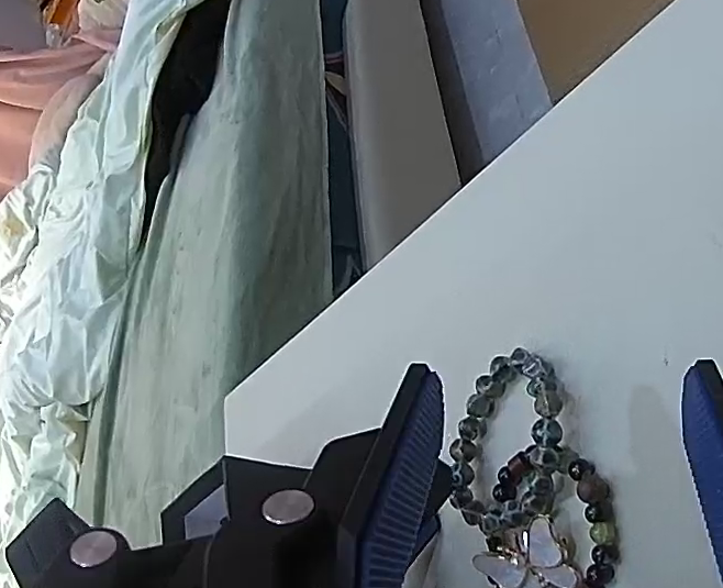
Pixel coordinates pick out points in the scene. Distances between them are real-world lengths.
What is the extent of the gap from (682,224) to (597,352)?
0.055 m

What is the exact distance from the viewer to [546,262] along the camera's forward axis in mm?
259

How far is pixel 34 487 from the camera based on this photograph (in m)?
1.042

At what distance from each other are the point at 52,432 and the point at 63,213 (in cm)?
54.0

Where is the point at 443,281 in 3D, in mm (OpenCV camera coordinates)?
(38, -6, 314)

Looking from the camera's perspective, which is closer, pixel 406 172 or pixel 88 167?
pixel 406 172

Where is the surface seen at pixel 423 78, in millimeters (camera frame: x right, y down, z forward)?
(88, -330, 1006)

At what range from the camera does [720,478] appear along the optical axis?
0.086 meters

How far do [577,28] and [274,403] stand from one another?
79.5cm

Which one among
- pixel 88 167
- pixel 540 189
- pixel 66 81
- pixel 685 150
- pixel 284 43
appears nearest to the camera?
pixel 685 150

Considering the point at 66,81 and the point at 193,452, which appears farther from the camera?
the point at 66,81

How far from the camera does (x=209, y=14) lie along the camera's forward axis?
2.771 feet

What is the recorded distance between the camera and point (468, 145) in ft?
3.547

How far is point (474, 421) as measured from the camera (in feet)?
0.884

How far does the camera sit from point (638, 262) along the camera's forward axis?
8.66 inches

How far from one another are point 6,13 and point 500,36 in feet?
6.306

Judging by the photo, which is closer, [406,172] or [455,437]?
[455,437]

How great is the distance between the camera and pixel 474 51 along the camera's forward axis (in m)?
1.157

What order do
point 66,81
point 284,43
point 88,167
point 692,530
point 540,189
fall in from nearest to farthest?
point 692,530 < point 540,189 < point 284,43 < point 88,167 < point 66,81

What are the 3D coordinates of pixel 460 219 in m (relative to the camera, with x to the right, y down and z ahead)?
(0.046, -0.035, 0.312)

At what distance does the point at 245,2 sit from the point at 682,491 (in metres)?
0.841

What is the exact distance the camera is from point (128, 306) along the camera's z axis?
0.853 meters

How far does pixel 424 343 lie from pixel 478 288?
41 millimetres
